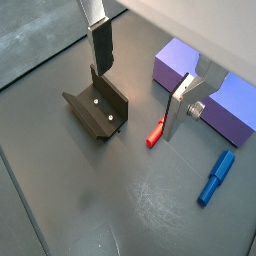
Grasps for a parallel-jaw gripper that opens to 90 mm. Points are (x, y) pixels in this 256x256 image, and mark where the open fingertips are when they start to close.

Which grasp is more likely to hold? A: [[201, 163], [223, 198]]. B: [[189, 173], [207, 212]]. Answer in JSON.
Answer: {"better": "A", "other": "off_balance"}

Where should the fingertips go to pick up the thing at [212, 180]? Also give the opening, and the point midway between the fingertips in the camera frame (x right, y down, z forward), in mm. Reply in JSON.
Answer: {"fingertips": [[204, 168], [225, 189]], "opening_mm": 43, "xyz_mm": [168, 72, 291]}

